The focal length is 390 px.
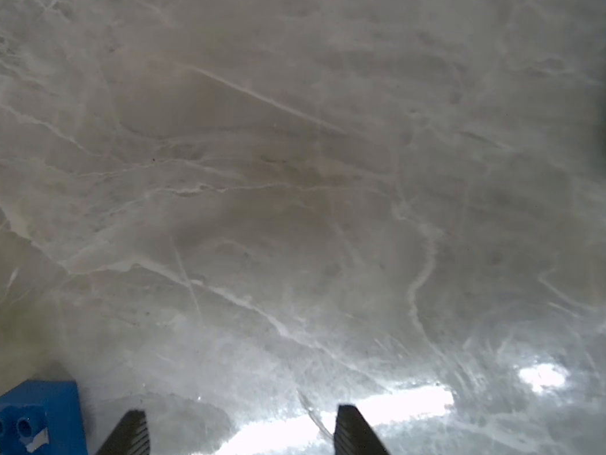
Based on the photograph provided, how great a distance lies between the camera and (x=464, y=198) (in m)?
0.137

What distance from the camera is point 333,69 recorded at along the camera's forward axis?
5.37 inches

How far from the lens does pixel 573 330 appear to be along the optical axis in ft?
0.453

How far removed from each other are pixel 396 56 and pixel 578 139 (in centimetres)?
5.7

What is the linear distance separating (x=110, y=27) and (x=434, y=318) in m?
0.159

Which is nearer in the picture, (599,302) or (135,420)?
(135,420)

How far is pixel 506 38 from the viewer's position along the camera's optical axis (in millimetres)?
130

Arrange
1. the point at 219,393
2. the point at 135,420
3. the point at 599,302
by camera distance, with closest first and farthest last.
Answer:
the point at 135,420
the point at 599,302
the point at 219,393

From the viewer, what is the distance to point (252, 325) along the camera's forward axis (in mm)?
152

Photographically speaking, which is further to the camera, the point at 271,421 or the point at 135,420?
the point at 271,421

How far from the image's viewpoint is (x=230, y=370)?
0.510ft

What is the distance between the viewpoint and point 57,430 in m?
0.156

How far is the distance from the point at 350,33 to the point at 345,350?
104mm

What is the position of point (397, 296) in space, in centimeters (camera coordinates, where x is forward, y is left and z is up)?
(14.4, -3.1, -2.2)

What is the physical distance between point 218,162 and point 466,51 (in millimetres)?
88

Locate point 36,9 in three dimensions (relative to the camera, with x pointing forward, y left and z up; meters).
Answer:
(0.147, 0.116, 0.088)

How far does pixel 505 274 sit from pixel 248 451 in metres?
0.113

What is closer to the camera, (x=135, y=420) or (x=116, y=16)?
(x=135, y=420)

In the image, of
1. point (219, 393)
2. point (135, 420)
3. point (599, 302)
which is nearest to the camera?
point (135, 420)

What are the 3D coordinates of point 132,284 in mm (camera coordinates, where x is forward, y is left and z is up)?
(157, 74, -23)

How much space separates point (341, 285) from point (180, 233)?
0.065m

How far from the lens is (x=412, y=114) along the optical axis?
0.135 metres

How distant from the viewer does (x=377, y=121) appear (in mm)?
137
